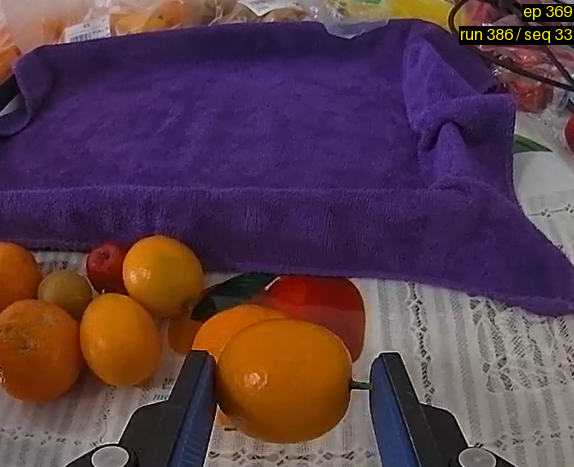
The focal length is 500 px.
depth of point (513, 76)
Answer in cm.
30.4 cm
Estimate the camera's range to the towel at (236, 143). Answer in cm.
29.5 cm
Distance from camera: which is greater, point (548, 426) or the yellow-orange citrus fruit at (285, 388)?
point (548, 426)
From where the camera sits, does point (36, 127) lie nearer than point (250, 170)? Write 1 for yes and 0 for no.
0
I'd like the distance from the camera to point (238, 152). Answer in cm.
28.7 cm
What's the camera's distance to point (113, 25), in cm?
38.2 cm
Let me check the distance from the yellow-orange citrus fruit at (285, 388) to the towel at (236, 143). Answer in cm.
21.4 cm
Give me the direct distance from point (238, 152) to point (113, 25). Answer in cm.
20.2 cm
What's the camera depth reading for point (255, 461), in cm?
16.1 cm
